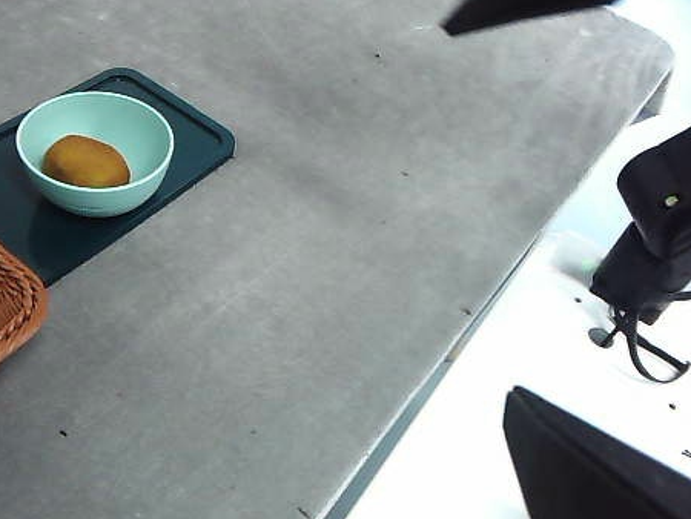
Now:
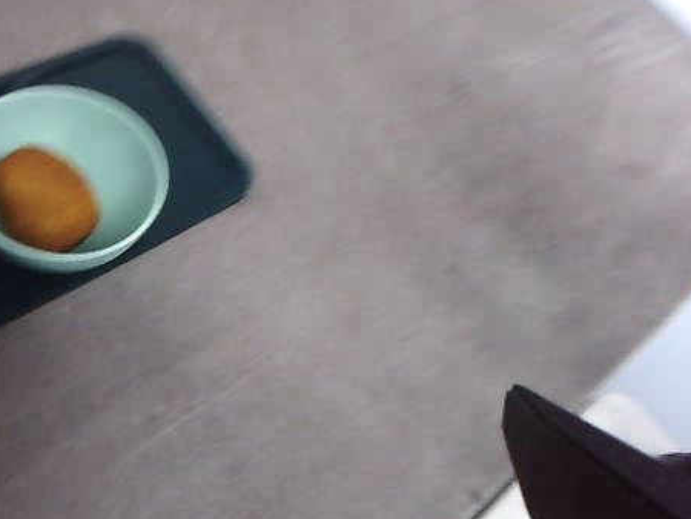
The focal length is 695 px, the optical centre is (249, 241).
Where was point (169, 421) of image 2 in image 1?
[220, 303]
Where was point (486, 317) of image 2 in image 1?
[441, 198]
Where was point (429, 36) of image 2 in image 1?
[342, 27]
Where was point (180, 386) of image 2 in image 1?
[221, 281]
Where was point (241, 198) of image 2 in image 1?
[231, 157]
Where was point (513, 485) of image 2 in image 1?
[494, 302]
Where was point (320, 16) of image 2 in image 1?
[255, 30]
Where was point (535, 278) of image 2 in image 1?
[472, 167]
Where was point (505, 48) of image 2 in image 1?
[404, 24]
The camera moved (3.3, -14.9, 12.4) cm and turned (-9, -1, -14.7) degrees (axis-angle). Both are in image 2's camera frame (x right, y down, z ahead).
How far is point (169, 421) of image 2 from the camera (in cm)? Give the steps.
Match in image 1: (220, 303)
Lens distortion: small
Without the rotation = (220, 303) rotated by (9, 1, 14.7) degrees = (231, 187)
Parallax in y = 187 − 421 = -234 px
Pixels from centre = 187 − 241 = -54 px
Depth = (focal length × move down − pixels from centre × move ahead) ÷ parallax = (695 × (-14.9) − (-54) × 12.4) ÷ (-234) = (-10355.5 − (-669.6)) ÷ (-234) = -9685.9 ÷ (-234) = 41.4 cm
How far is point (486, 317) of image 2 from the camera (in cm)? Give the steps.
Match in image 1: (441, 198)
Lens distortion: small
Without the rotation = (441, 198) rotated by (9, 1, 14.7) degrees = (476, 141)
Parallax in y = 141 − 317 = -176 px
Pixels from centre = 141 − 241 = -100 px
Depth = (focal length × move down − pixels from centre × move ahead) ÷ parallax = (695 × (-14.9) − (-100) × 12.4) ÷ (-176) = (-10355.5 − (-1240)) ÷ (-176) = -9115.5 ÷ (-176) = 51.8 cm
